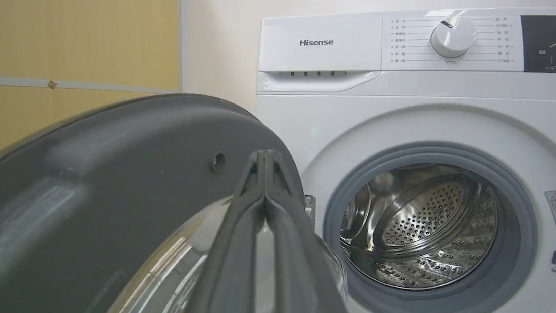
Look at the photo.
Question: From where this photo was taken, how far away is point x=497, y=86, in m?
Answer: 0.345 meters.

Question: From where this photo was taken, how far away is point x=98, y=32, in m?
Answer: 0.609 meters.

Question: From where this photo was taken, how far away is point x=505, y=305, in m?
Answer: 0.415 meters.

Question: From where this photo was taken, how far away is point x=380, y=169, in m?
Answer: 0.414 meters.

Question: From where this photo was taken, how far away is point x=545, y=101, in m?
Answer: 0.333 meters.

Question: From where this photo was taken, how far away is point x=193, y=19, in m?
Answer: 0.914 meters.

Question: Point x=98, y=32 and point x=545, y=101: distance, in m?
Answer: 0.927 meters.

